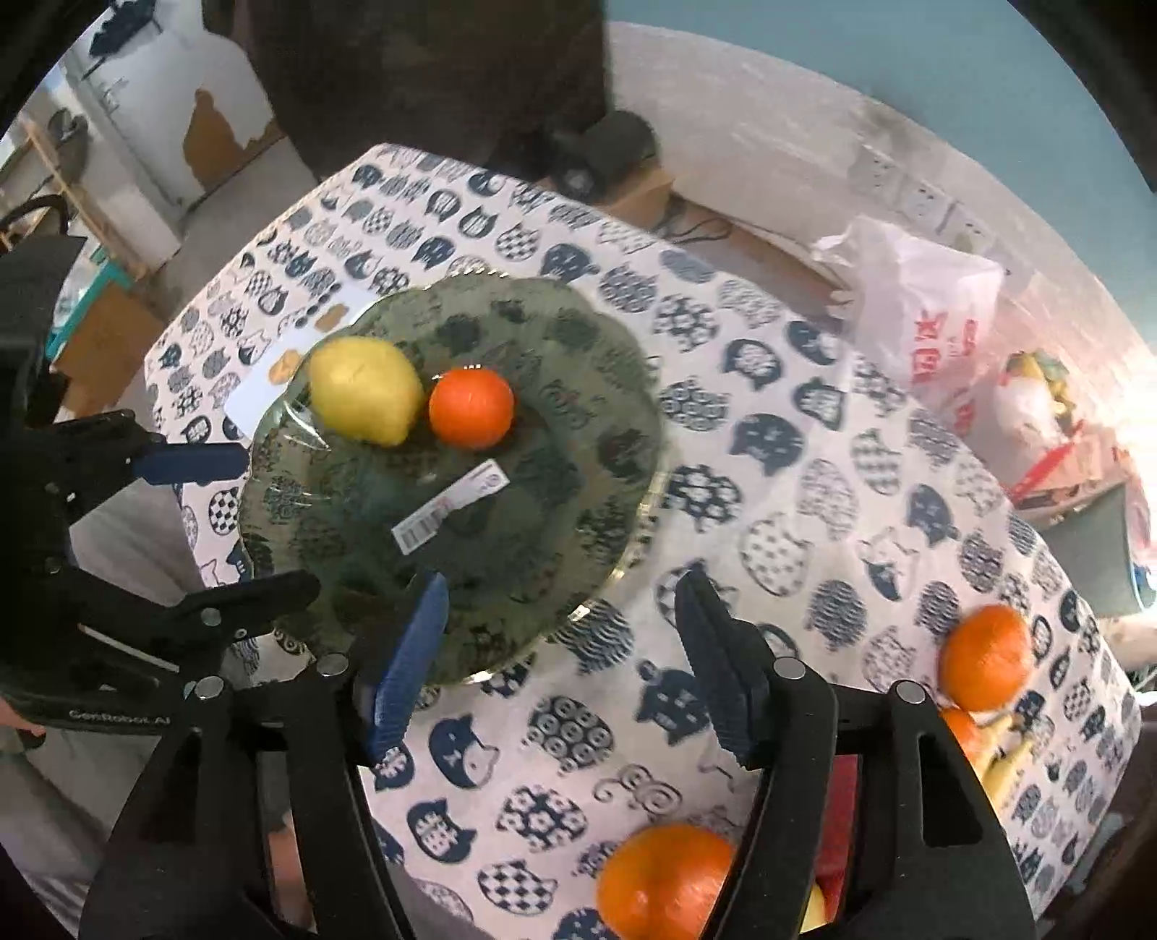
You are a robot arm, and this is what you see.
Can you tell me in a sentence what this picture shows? Black robotic grippers reach over a table covered in a cat-print cloth, where fruit sits on and around a green scalloped plate.
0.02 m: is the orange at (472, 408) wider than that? Yes.
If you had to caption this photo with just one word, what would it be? Fruit
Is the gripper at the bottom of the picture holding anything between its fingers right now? No, its two fingers are open with nothing held between them.
